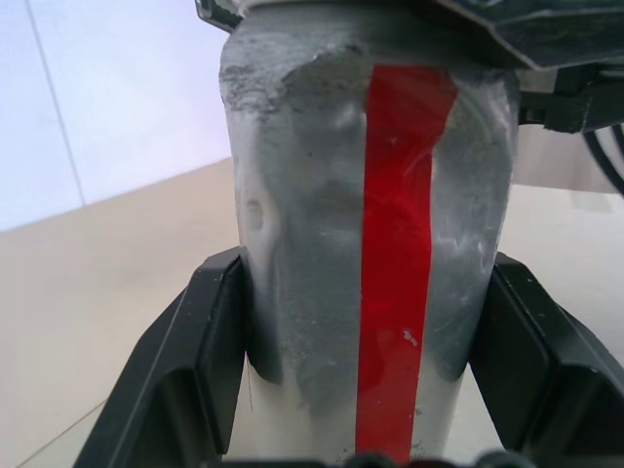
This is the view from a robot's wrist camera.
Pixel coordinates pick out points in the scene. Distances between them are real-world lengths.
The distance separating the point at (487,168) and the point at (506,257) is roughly 3 centimetres.
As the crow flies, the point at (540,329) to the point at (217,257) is 6 centimetres.
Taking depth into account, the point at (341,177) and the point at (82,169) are 63 centimetres apart.
